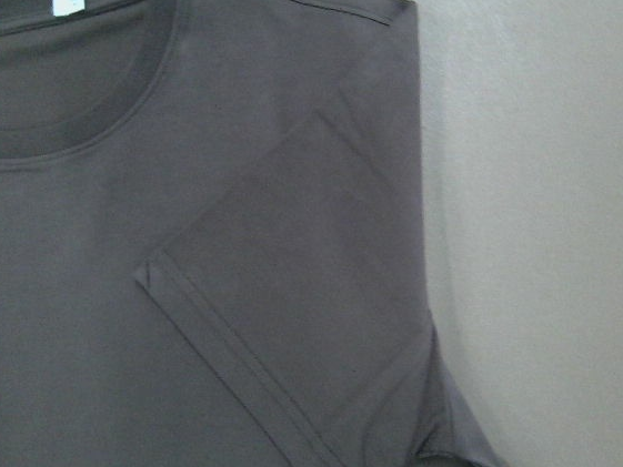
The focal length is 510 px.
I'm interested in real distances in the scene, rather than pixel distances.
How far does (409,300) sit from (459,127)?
0.322 feet

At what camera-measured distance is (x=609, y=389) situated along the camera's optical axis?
0.262m

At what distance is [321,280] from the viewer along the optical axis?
27.9 centimetres

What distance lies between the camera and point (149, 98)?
0.975 ft

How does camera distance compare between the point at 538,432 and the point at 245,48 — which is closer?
the point at 538,432

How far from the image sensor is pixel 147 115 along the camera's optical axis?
297 millimetres

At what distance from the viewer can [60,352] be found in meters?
0.292

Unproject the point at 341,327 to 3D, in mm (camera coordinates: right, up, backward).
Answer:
(16, -51, -275)

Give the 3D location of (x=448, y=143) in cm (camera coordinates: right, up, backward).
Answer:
(7.4, 4.9, -27.9)

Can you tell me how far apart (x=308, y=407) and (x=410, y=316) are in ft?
0.241

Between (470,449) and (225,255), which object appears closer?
(470,449)

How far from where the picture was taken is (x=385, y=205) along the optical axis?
0.279 metres

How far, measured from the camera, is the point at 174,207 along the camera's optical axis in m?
0.291

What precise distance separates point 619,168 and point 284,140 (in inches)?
7.08

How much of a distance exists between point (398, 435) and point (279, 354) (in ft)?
0.247

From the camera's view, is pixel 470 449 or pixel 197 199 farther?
pixel 197 199

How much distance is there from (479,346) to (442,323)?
0.074 ft

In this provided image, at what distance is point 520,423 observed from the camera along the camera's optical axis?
0.265m

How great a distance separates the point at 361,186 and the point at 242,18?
0.118m

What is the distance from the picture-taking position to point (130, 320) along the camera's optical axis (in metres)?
0.290

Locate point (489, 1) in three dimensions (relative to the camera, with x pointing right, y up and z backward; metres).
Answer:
(0.098, 0.127, -0.282)
